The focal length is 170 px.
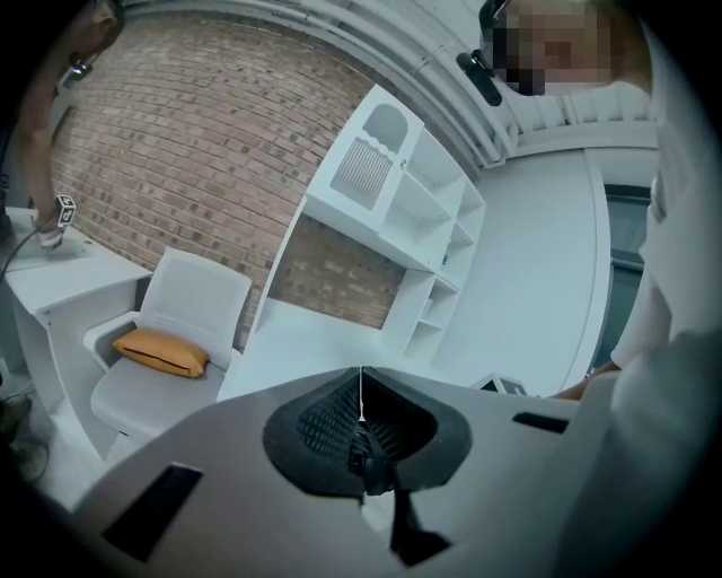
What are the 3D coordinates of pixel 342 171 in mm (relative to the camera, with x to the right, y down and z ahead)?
(-63, -402, 525)

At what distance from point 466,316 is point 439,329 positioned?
0.963 feet

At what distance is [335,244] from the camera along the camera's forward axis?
2.899 ft

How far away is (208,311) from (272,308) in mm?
287

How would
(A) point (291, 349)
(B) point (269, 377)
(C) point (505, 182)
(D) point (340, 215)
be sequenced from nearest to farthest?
(B) point (269, 377) → (A) point (291, 349) → (D) point (340, 215) → (C) point (505, 182)

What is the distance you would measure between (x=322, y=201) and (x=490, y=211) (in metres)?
1.453

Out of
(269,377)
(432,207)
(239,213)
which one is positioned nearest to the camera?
(269,377)

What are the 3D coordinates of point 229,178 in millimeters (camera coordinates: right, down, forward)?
(-599, -495, 591)

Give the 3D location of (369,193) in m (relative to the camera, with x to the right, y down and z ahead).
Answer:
(0.032, -0.344, 0.584)

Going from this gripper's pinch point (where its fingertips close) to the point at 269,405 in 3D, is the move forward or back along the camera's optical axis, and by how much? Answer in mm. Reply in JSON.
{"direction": "back", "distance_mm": 50}

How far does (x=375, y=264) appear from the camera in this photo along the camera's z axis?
3.351 feet

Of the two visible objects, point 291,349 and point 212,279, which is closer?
point 291,349

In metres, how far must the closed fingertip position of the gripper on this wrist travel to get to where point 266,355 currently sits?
0.462

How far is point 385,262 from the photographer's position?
3.452 feet

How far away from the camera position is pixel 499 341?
34.25 inches

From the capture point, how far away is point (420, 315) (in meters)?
0.845

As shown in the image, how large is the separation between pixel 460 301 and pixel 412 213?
73.5 centimetres

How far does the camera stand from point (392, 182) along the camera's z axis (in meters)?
0.608

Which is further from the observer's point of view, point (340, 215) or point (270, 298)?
point (270, 298)

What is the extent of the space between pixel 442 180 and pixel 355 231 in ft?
2.393

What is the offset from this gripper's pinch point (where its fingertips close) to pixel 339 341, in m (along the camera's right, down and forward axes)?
(-0.110, 0.204, 0.672)

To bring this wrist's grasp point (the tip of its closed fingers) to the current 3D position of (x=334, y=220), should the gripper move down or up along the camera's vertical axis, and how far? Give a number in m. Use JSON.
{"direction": "up", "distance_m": 0.328}

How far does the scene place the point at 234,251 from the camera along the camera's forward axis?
0.674 meters

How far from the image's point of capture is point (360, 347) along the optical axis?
0.823 m

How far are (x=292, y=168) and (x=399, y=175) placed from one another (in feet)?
1.695

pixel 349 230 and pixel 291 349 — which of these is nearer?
pixel 291 349

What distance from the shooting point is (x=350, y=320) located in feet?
3.353
